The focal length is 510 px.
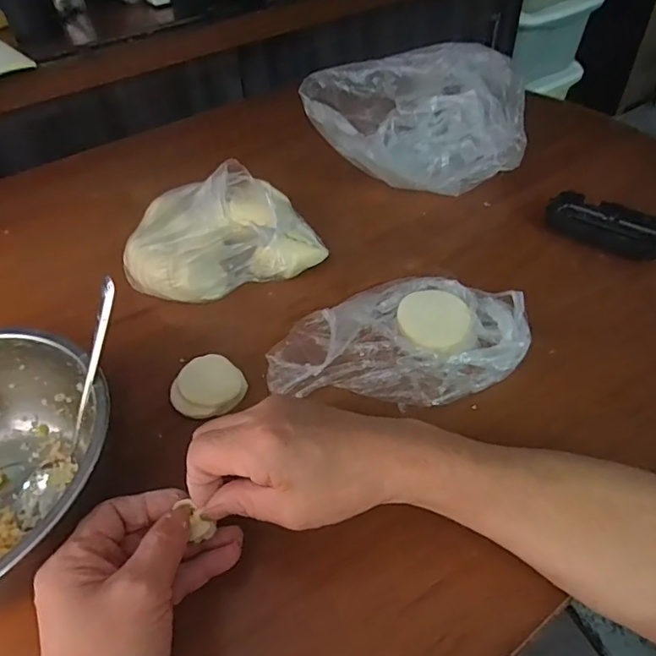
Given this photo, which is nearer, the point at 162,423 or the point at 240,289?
the point at 162,423

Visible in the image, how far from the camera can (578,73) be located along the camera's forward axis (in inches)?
59.11

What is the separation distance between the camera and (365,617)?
298 mm

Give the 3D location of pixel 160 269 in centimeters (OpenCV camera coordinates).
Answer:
(-15.2, -5.3, 46.5)

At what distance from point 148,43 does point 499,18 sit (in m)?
0.85

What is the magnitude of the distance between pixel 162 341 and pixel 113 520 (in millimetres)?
198

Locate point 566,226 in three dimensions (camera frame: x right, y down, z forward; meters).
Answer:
(0.247, -0.105, 0.530)

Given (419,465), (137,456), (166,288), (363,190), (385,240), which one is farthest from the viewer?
(363,190)

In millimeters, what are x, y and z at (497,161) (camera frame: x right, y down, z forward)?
(194, -190, 585)

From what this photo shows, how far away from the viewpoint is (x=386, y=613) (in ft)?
0.98

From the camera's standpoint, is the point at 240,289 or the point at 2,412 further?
the point at 240,289

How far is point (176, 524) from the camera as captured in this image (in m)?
0.28

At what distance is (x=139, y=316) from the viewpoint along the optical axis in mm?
477

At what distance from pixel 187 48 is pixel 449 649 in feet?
2.76

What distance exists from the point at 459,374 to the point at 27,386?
32.5 centimetres

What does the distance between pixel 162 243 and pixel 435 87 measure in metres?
0.34

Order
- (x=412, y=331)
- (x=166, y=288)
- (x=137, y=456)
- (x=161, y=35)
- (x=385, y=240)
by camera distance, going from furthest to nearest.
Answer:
(x=161, y=35)
(x=385, y=240)
(x=166, y=288)
(x=412, y=331)
(x=137, y=456)

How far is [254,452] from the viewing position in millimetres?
261

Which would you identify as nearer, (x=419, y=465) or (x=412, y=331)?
(x=419, y=465)

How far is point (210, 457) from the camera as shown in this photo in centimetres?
27.4

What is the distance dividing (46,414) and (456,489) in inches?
12.17

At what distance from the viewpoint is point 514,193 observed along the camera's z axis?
0.58 meters

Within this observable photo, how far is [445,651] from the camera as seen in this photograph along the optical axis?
0.28 meters
